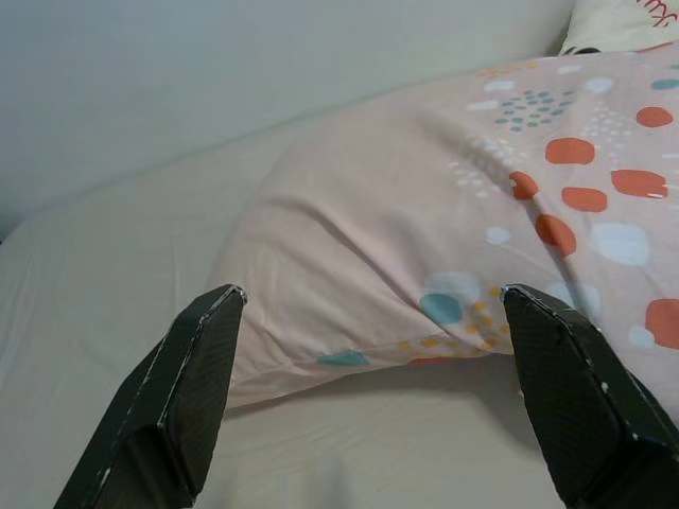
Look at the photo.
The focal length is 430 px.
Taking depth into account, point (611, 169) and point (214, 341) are 27.6cm apart.
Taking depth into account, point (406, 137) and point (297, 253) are 13.0cm apart.
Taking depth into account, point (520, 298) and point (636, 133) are 25.3cm apart.
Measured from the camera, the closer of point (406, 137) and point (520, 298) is point (520, 298).
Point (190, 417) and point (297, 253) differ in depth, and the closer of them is point (190, 417).
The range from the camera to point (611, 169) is 27.0cm.
